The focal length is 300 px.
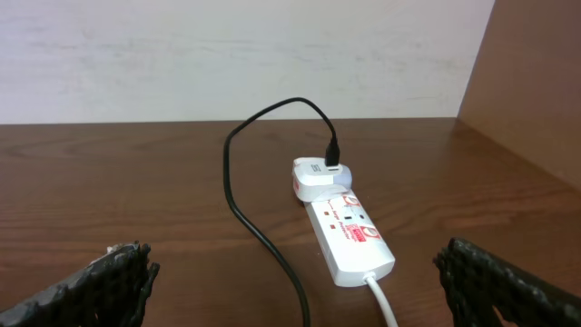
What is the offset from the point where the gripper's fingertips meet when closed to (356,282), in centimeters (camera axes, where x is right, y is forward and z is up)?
(6.5, 18.2, -7.8)

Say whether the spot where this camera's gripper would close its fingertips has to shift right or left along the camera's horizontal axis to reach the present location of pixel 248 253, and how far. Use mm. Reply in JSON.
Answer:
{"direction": "left", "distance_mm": 41}

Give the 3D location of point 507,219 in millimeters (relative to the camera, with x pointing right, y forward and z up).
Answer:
(293, 389, -76)

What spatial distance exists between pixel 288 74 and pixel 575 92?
1.580ft

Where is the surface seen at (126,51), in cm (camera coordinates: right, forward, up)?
(-27.8, 50.4, 19.1)

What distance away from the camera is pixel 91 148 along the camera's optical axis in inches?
18.79

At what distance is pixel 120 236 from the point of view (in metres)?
0.32

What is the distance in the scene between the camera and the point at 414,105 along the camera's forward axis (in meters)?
0.68

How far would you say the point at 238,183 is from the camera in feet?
1.37

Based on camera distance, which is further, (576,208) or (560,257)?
(576,208)

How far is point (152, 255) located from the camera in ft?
0.98

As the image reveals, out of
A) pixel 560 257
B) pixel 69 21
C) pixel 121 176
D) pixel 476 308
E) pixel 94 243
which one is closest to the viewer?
pixel 476 308

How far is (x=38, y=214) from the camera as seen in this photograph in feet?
1.11

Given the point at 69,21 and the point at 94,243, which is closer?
the point at 94,243

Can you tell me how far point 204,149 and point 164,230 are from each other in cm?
19.5

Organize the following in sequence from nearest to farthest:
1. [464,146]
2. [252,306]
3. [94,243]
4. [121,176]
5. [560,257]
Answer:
[252,306] < [94,243] < [560,257] < [121,176] < [464,146]

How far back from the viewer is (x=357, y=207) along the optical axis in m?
0.35

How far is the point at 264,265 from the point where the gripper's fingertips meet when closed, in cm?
21.5

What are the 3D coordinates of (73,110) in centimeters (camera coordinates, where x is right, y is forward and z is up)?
(-39.1, 53.3, 9.5)

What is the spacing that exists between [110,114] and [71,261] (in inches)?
13.53

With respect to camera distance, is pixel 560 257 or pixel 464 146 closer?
pixel 560 257

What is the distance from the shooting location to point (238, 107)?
598 mm

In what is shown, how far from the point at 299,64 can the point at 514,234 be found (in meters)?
0.44

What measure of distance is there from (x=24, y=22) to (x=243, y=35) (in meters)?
0.34

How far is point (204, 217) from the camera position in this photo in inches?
13.89

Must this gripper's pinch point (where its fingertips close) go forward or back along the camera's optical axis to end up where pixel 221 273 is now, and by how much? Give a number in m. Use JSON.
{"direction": "forward", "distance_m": 0.190}

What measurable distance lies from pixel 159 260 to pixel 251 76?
389 mm
